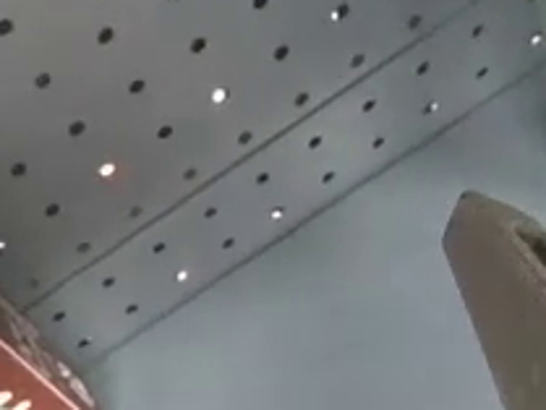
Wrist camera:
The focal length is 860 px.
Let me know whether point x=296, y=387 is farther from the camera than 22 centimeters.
yep
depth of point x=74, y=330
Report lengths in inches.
13.9 inches
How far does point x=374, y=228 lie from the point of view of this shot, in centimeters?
37.8 centimeters
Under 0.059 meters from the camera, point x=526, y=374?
nope
